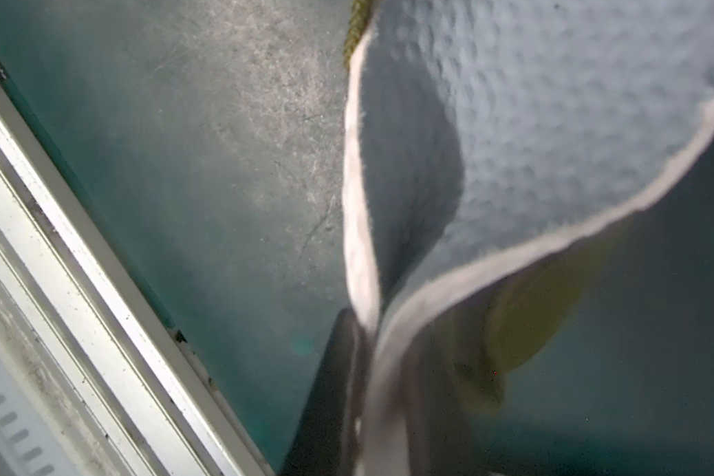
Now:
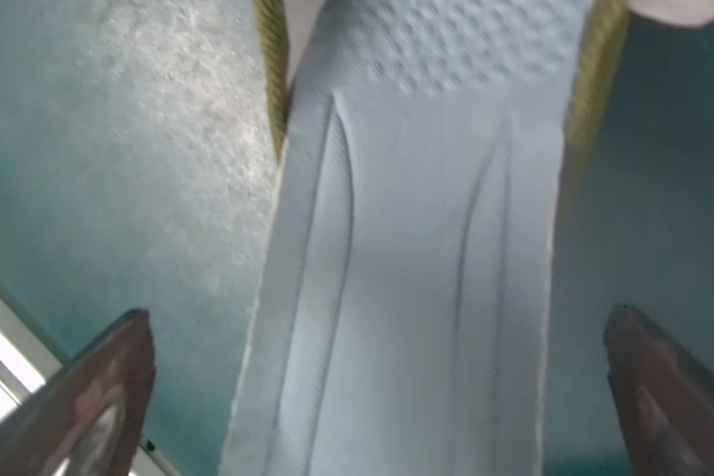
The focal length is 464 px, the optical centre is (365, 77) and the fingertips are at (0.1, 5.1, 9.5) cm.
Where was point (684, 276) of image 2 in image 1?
out of view
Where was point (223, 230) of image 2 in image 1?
[274, 148]
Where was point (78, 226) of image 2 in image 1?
[139, 120]
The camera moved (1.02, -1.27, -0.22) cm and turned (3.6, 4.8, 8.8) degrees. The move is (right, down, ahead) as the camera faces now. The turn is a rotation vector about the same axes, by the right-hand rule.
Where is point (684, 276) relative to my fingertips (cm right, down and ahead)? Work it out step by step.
In image 1: out of view, so can't triangulate
Depth ≈ 18.2 cm
Right of the camera ≈ 12.6 cm
Down from the camera ≈ 7.3 cm
From the fingertips = (right, down, depth) - fingertips = (12.6, 7.3, 18.2) - (0.1, 5.1, 9.5) = (12.5, 2.2, 8.7) cm
Between the fingers? no
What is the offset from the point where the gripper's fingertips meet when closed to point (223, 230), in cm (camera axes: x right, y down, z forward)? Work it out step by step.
In image 1: (274, 148)
Lens distortion: small, but non-square pixels can throw off triangulation
Depth ≈ 19.6 cm
Right of the camera ≈ -6.0 cm
Down from the camera ≈ 6.1 cm
From the fingertips = (right, down, depth) - fingertips = (-6.0, 6.1, 19.6) - (0.1, 5.1, 9.5) = (-6.1, 1.0, 10.1) cm
Between the fingers? no
